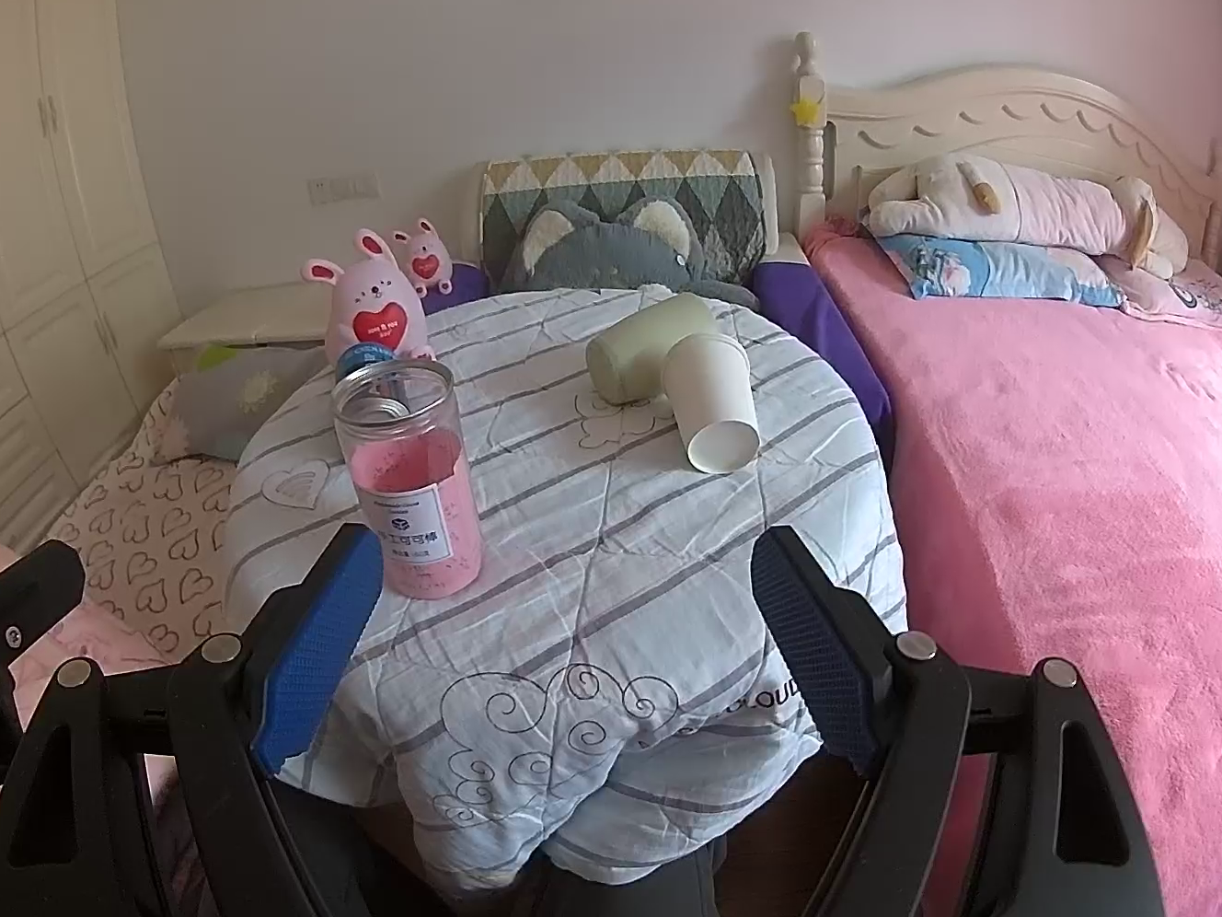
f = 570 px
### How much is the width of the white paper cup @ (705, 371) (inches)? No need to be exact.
2 in

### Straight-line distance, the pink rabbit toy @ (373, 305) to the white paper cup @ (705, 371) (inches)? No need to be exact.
13 in

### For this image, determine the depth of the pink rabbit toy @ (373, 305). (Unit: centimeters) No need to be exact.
56 cm

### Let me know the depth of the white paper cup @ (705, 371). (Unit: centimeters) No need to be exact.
41 cm

